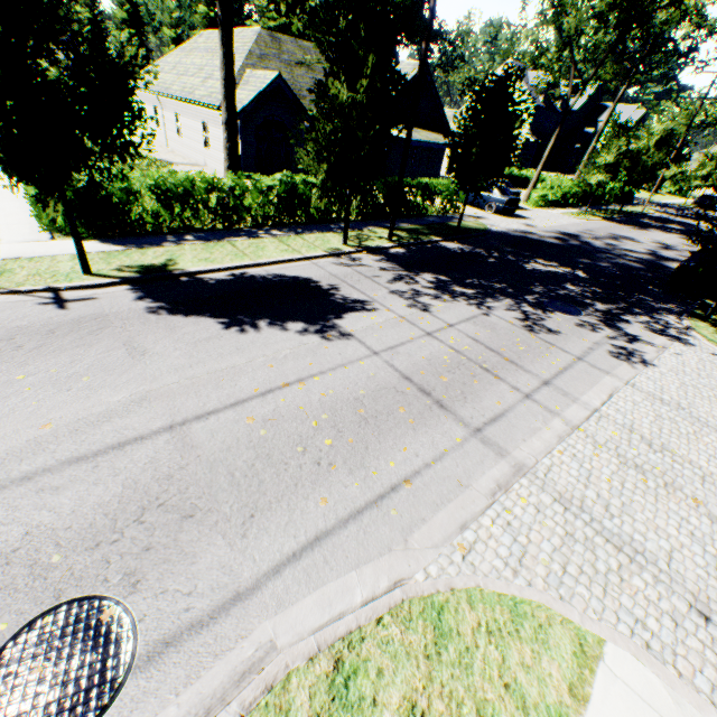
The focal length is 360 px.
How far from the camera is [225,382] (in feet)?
20.9

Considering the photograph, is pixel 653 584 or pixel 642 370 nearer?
pixel 653 584

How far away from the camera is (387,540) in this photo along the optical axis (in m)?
4.39

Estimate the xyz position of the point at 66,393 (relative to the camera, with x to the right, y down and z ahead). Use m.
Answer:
(-4.59, 0.56, 5.64)

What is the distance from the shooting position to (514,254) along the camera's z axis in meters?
16.0

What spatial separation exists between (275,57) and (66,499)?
28116 mm

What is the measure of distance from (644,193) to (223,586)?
71531 mm

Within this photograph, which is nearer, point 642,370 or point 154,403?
point 154,403

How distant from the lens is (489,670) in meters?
3.40

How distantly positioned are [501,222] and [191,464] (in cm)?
2183

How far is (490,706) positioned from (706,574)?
3566 millimetres

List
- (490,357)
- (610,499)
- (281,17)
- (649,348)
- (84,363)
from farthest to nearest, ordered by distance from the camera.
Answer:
1. (281,17)
2. (649,348)
3. (490,357)
4. (84,363)
5. (610,499)

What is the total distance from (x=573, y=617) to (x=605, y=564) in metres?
1.01

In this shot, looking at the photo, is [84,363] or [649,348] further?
[649,348]

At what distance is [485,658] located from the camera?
3.47m

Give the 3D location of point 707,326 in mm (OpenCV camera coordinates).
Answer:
(11362, -1040, 11672)

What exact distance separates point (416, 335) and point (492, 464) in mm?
3863

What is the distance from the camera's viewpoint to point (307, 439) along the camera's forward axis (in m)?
5.54

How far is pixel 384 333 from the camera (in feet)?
28.2

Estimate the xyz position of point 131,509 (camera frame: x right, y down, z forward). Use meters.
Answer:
(-2.72, 1.80, 4.29)

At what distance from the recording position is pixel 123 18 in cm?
4519

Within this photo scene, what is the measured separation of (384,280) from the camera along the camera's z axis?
11383mm

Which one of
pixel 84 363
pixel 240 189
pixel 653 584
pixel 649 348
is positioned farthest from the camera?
pixel 240 189
